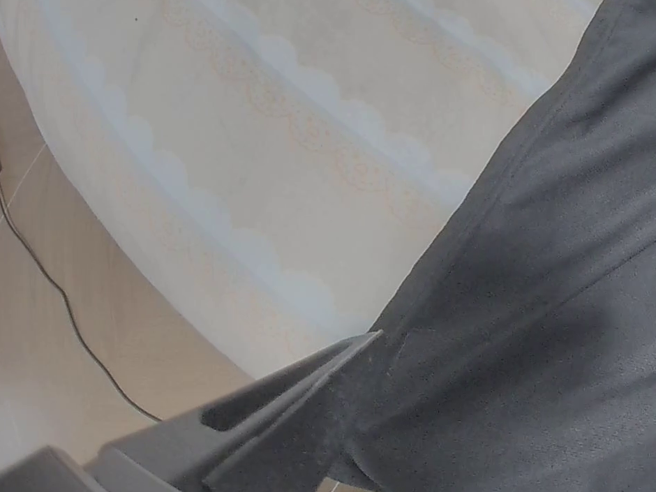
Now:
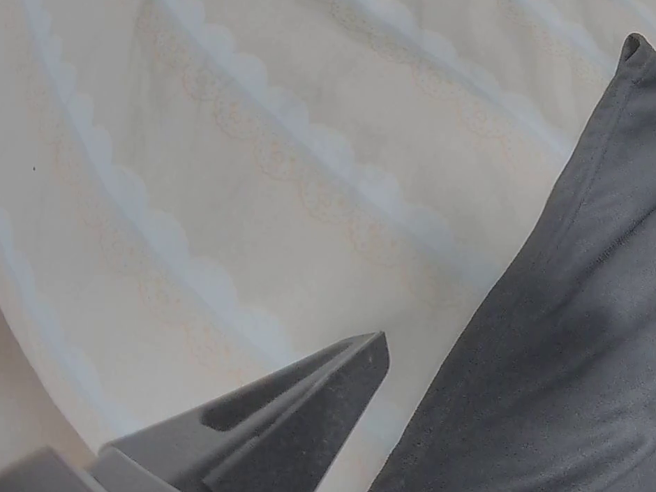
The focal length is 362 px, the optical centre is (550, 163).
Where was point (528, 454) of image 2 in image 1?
[577, 229]
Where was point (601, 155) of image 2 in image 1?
[618, 18]
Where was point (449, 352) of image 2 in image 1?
[511, 139]
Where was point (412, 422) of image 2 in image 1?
[482, 191]
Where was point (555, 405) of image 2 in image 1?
[597, 189]
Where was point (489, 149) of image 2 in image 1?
[534, 5]
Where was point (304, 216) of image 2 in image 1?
[397, 38]
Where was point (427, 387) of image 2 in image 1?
[494, 165]
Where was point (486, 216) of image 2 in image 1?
[535, 48]
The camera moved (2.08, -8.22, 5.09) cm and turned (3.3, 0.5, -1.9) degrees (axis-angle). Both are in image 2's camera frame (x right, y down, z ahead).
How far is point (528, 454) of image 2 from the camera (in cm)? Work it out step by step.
Same point in image 1: (577, 229)
Lens distortion: too large to triangulate
Estimated depth ~ 13.2 cm
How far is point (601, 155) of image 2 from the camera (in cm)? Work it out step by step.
Same point in image 1: (618, 18)
Lens distortion: too large to triangulate
Estimated depth ~ 19.9 cm
